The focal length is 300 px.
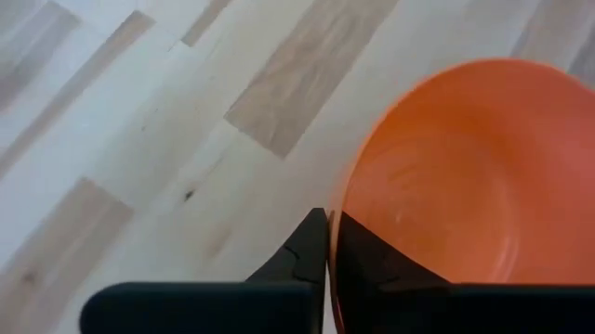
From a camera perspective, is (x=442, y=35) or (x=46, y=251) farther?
(x=442, y=35)

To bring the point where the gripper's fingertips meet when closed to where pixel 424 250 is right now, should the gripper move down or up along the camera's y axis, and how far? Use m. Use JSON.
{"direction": "down", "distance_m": 0.019}

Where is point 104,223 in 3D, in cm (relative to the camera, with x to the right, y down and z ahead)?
(-10.9, 3.0, 16.8)

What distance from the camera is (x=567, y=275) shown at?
13.2 cm

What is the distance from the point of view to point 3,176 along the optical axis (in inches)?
6.54

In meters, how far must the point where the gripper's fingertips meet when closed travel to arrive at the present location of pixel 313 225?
0.02

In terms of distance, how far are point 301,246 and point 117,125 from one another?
156mm

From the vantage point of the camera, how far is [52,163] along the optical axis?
0.17m

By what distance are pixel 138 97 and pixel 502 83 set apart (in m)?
0.19

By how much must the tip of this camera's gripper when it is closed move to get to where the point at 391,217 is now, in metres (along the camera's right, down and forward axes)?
(0.033, 0.003, 0.028)

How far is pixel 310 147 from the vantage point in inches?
7.41

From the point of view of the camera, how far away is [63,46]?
0.595 feet

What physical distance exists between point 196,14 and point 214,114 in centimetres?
6.9

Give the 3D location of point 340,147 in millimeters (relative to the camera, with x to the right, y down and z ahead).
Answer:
(27, -14, 191)

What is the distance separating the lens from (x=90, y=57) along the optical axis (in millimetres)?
182

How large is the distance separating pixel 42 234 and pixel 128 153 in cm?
6.2

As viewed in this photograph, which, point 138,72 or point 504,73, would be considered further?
point 138,72

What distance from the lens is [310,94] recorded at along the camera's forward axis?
0.636 feet

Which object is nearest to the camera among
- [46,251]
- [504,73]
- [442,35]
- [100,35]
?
[504,73]

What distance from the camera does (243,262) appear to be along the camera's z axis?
0.17 metres

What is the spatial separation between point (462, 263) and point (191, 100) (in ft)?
0.57

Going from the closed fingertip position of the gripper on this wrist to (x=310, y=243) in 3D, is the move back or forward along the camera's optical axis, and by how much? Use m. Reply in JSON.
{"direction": "back", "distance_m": 0.033}

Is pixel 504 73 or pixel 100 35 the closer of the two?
pixel 504 73

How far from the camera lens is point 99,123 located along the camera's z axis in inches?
6.95

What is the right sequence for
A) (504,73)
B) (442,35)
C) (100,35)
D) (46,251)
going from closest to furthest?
(504,73) < (46,251) < (100,35) < (442,35)

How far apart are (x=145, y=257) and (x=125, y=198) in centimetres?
3.6

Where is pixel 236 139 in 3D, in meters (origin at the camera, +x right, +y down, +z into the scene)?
(-0.037, -0.018, 0.184)
